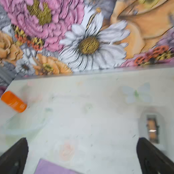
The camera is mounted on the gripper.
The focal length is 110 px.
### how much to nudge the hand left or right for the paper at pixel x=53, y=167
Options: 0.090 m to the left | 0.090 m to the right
0.090 m to the left

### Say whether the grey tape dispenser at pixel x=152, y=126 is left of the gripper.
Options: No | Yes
No

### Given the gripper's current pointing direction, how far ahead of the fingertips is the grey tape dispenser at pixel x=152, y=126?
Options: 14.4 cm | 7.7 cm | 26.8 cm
14.4 cm

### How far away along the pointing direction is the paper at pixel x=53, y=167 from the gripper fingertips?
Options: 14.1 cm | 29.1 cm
14.1 cm

